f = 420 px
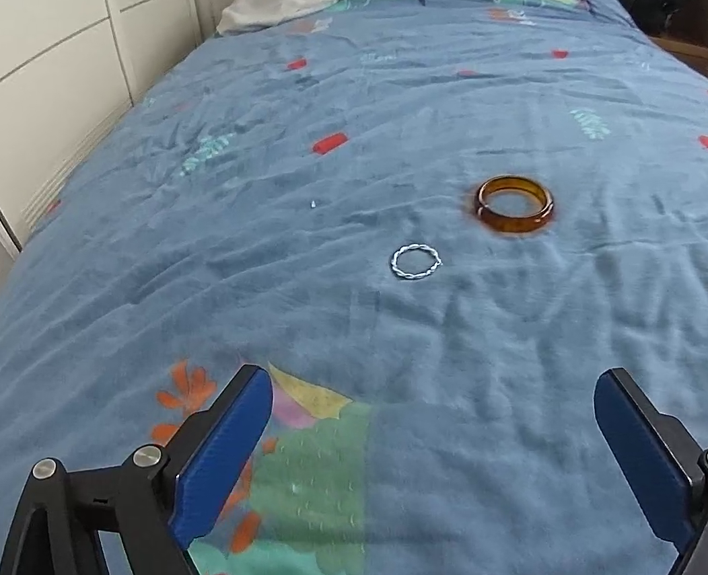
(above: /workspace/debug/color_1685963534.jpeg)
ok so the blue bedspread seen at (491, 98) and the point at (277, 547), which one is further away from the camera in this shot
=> The blue bedspread seen at (491, 98).
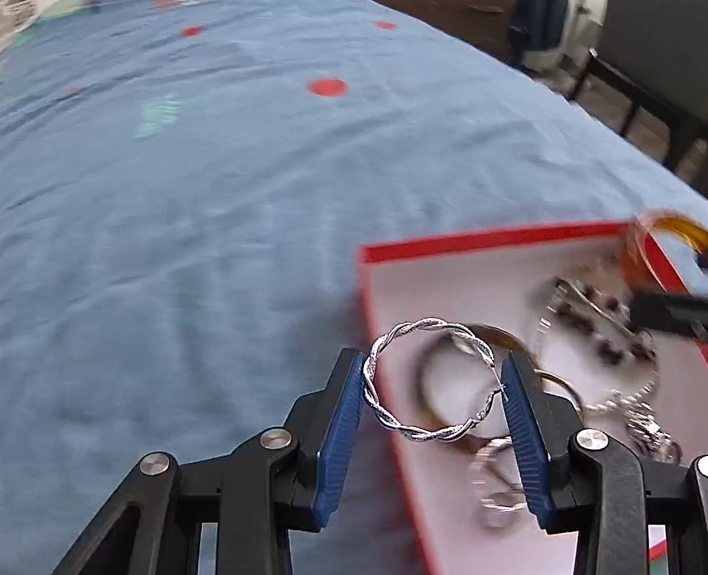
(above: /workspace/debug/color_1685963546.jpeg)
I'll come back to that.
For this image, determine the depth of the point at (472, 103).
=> 0.409 m.
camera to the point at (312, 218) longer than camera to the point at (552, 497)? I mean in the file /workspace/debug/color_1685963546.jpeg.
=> Yes.
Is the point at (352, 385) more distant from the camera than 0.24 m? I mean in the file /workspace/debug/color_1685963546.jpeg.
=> No.
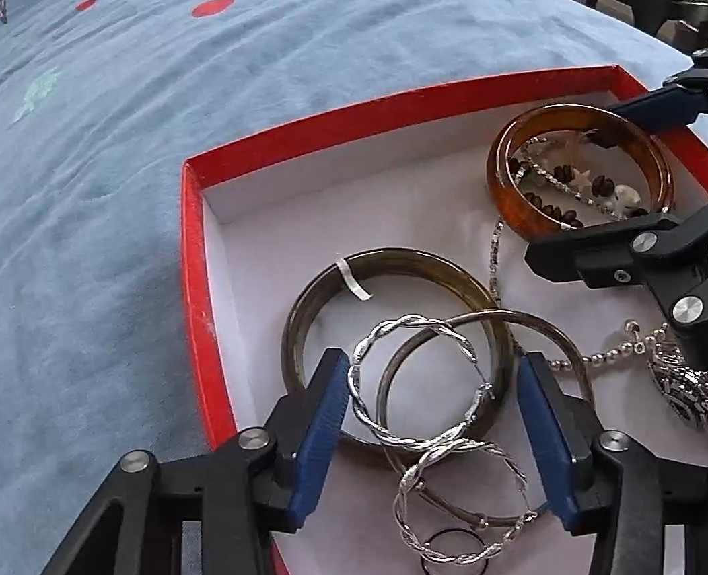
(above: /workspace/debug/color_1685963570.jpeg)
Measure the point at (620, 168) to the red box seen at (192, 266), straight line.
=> 0.176 m.
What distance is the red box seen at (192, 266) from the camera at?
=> 0.123 m.
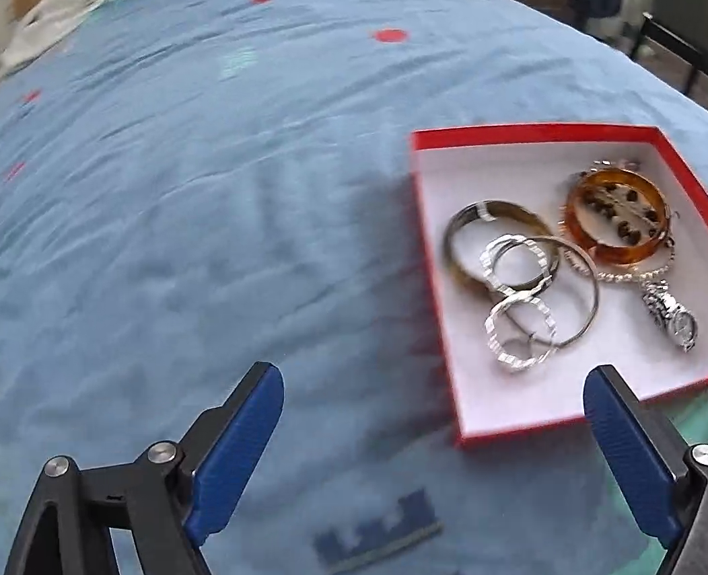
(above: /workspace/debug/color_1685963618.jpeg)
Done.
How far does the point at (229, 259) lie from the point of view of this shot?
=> 0.267 m.
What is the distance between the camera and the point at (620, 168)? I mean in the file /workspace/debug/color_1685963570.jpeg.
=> 0.150 m.
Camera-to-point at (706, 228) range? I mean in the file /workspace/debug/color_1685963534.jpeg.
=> 0.303 m.
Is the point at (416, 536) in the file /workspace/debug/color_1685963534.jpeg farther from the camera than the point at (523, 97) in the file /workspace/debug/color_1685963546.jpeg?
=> No.
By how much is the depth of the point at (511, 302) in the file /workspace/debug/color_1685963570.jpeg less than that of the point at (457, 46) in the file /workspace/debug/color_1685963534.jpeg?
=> 0.582 m.
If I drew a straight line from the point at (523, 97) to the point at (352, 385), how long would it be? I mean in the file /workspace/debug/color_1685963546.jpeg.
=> 0.467 m.
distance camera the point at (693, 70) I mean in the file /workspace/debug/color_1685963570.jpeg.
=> 0.108 m.
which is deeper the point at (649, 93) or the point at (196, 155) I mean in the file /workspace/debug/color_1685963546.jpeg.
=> The point at (649, 93).
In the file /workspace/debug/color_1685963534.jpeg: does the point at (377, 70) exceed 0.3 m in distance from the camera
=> Yes.
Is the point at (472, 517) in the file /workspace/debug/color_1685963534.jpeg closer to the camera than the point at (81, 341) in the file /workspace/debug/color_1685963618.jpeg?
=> Yes.
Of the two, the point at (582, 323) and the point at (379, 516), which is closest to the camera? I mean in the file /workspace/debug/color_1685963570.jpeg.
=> The point at (379, 516).
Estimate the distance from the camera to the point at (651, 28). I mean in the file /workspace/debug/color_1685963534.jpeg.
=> 1.072 m.
